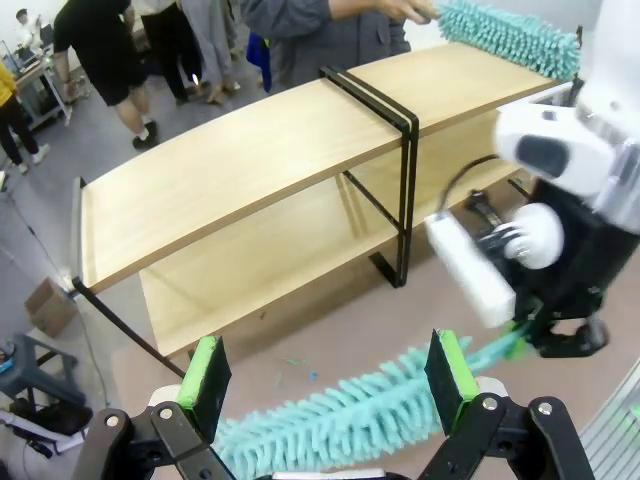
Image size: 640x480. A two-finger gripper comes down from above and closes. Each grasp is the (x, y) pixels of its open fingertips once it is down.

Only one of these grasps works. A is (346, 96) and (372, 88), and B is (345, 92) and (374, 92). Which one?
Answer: A

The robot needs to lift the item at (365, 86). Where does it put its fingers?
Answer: [[348, 104], [390, 94]]

